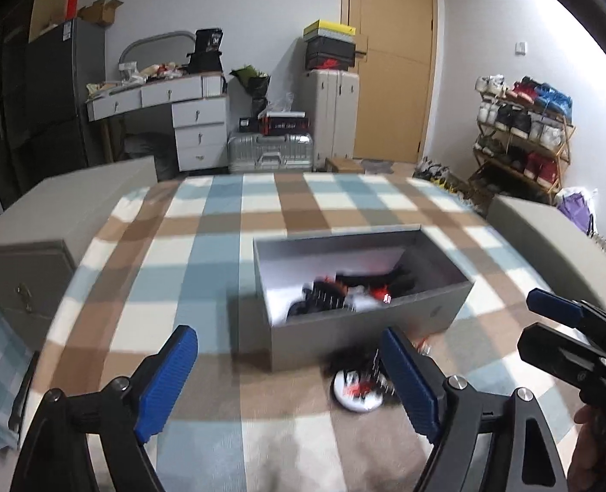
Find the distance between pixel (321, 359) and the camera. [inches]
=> About 8 in.
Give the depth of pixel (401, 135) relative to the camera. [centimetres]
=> About 216 cm.
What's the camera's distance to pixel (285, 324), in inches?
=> About 6 in.
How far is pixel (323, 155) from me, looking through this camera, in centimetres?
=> About 164 cm.
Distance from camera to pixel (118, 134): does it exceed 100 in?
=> Nope.
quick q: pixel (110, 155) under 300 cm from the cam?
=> Yep.
